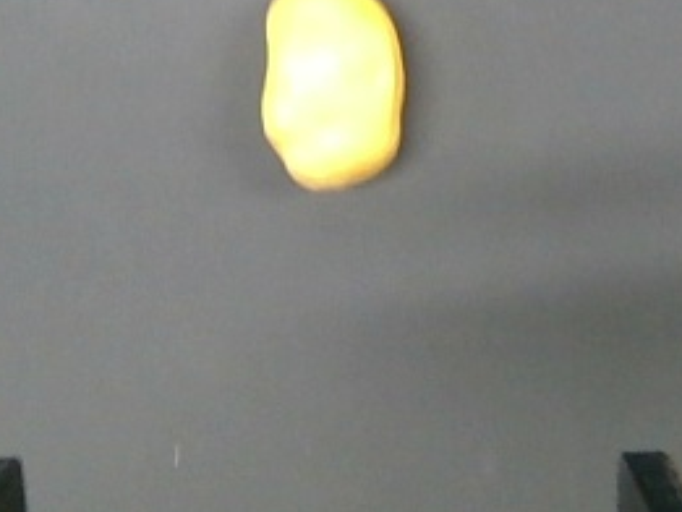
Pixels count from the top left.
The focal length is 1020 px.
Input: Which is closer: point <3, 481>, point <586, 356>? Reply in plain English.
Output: I'd say point <3, 481>.
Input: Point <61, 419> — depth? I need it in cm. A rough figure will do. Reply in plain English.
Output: The depth is 53 centimeters.
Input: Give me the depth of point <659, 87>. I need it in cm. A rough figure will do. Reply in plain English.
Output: The camera is 48 centimeters from point <659, 87>.
